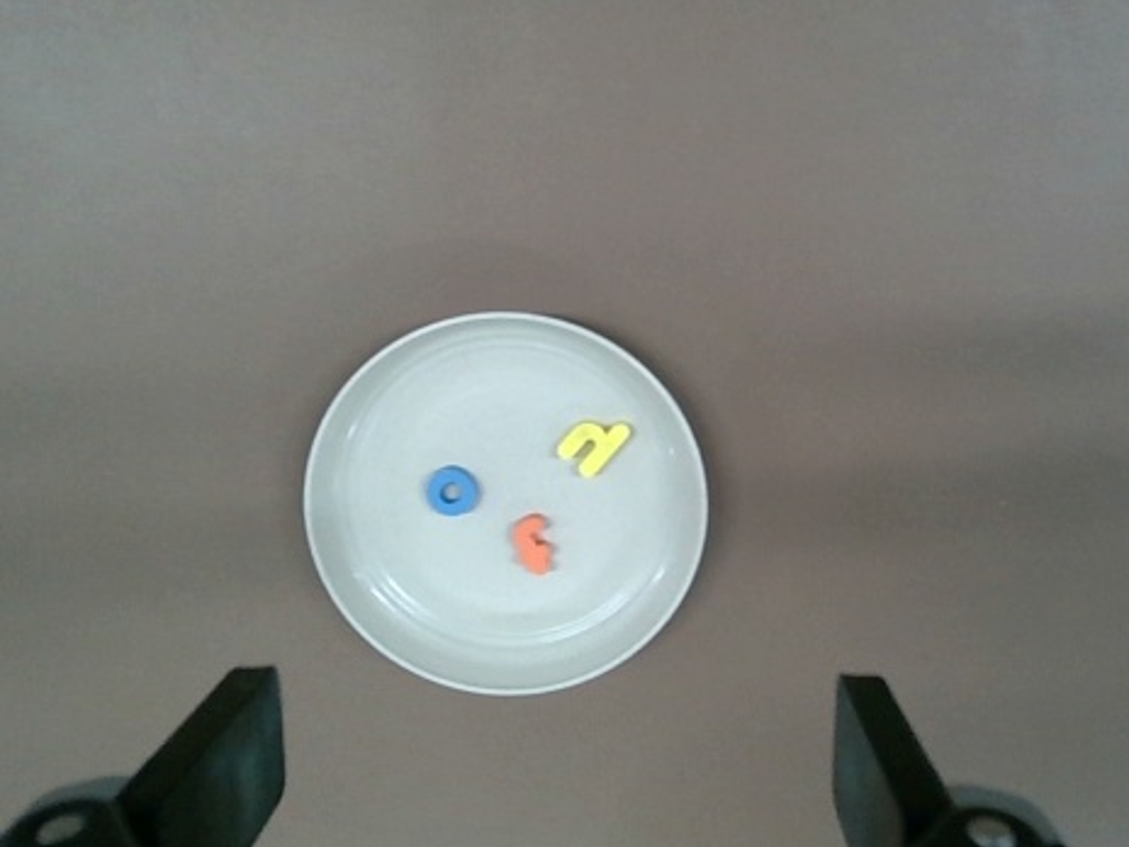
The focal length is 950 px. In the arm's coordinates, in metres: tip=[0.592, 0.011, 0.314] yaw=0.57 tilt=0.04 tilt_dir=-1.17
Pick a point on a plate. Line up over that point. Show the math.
Plate: at (368, 543)
Spot straight below the gripper: (605, 376)
Offset right in the image ~ -0.124 m
Offset up in the image ~ -0.087 m
Image right, in the arm's axes = (cos(yaw), sin(yaw)) = (cos(0.57), sin(0.57)) = (0.842, 0.540)
Image up, in the arm's axes = (-sin(yaw), cos(yaw)) = (-0.540, 0.842)
Move = offset right * image right + offset up * image up = -0.124 * (0.842, 0.540) + (-0.087) * (-0.540, 0.842) = (-0.057, -0.140) m
Target = tip + move = (0.592, 0.011) + (-0.057, -0.140) = (0.535, -0.129) m
Length of the move = sqrt((-0.057)**2 + (-0.140)**2) = 0.151 m
Lined up before moving (within 0.02 m)? 0.151 >= 0.02, so no
